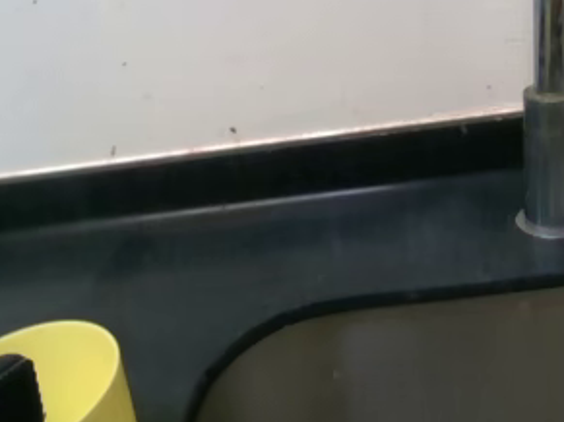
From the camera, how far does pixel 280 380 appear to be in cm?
39.8

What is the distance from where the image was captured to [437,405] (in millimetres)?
421

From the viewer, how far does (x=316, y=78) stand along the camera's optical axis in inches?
19.46

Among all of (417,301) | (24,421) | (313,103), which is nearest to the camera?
(24,421)

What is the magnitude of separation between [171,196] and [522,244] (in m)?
0.28

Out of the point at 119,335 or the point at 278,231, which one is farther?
the point at 278,231

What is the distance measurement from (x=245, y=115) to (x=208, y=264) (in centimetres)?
12.6

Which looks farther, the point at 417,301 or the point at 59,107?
the point at 59,107

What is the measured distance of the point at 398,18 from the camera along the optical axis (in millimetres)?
466

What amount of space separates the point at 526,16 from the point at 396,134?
0.433 feet

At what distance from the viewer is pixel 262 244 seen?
18.92 inches

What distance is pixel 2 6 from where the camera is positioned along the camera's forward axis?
49.5 centimetres

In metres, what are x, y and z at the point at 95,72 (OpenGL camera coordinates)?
(-0.144, 0.109, -0.511)

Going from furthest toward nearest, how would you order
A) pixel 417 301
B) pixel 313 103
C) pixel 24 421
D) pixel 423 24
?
1. pixel 313 103
2. pixel 423 24
3. pixel 417 301
4. pixel 24 421

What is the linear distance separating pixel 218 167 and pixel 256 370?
0.19 m

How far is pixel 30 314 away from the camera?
461 millimetres

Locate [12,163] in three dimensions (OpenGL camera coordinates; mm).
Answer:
(-223, 40, -554)

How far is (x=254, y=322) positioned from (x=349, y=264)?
7.8 centimetres

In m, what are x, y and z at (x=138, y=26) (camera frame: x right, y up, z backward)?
(-0.108, 0.141, -0.491)

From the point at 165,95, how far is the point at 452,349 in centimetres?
29.3

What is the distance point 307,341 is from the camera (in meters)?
0.40

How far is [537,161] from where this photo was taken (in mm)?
388

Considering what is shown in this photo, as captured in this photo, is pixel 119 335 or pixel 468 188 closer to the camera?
pixel 119 335
